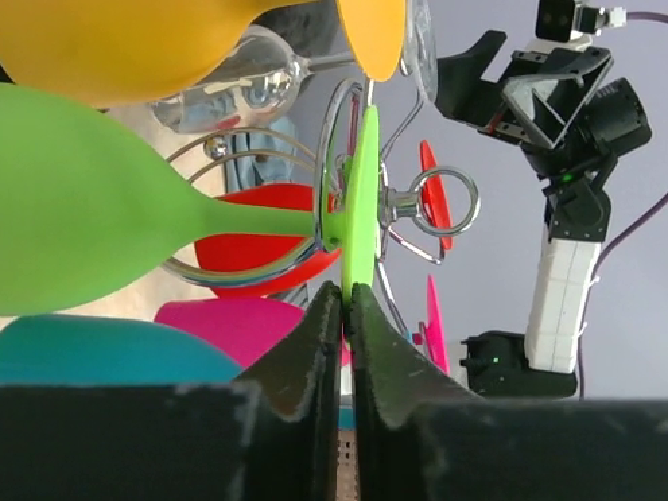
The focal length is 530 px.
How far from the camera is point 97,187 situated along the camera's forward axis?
14.4 centimetres

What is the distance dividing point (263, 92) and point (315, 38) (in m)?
0.349

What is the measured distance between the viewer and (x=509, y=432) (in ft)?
0.107

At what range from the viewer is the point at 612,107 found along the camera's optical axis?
50.2 centimetres

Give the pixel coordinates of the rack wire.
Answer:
[415,202]

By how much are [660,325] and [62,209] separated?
1.029 m

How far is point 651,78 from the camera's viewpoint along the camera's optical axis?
2.650 ft

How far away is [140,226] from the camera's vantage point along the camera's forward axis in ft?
0.499

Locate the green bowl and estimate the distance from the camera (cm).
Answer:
[27,213], 13.7 cm

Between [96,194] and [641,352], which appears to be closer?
[96,194]

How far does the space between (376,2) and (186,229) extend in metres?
0.113

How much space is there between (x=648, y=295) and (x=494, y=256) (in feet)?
0.890

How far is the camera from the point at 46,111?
142 mm

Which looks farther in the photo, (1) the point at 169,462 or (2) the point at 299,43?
(2) the point at 299,43

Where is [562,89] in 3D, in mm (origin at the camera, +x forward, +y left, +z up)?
(436, -194, 137)

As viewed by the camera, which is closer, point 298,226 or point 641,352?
point 298,226

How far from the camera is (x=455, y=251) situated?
3.217 feet

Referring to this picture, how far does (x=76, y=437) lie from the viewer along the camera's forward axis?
3.3 cm

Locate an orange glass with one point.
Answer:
(121, 18)

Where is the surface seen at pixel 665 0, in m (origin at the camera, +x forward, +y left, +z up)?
(0.774, -0.510, 0.383)
